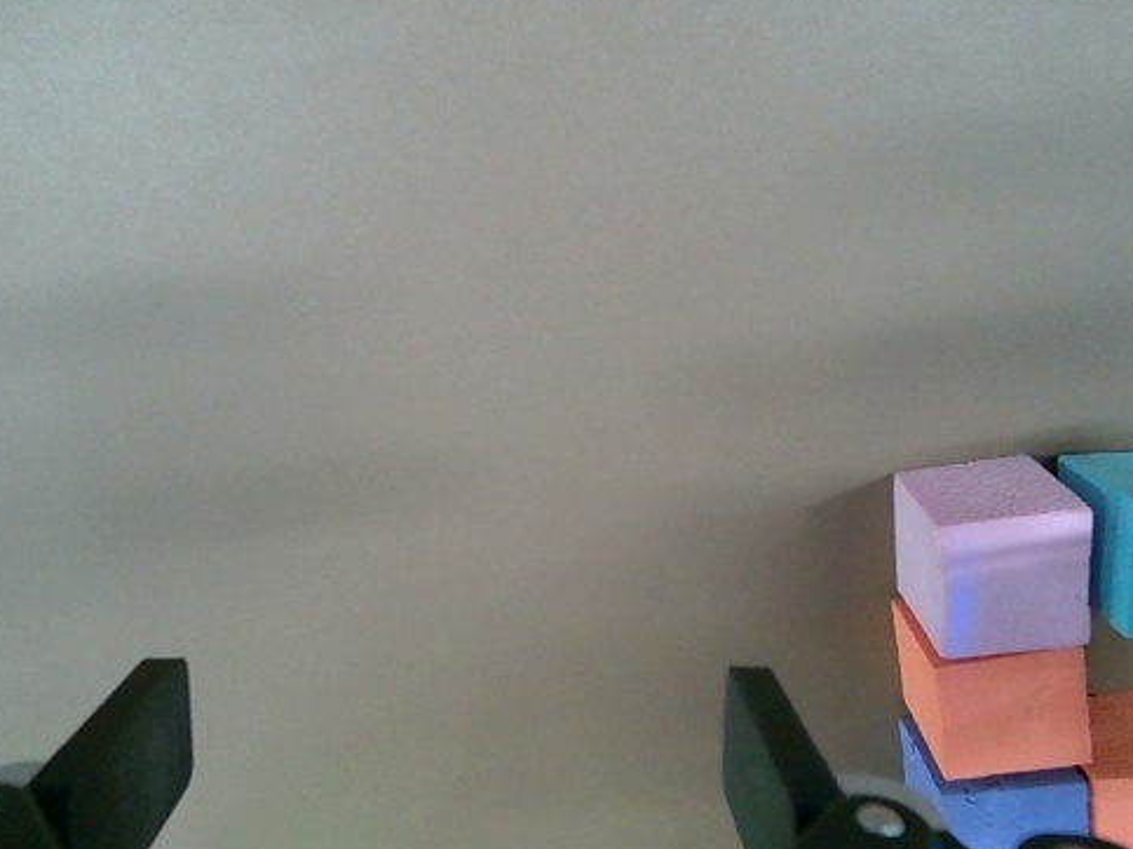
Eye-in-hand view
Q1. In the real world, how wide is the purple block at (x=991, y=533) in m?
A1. 0.079

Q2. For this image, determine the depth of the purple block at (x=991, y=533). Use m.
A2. 0.366

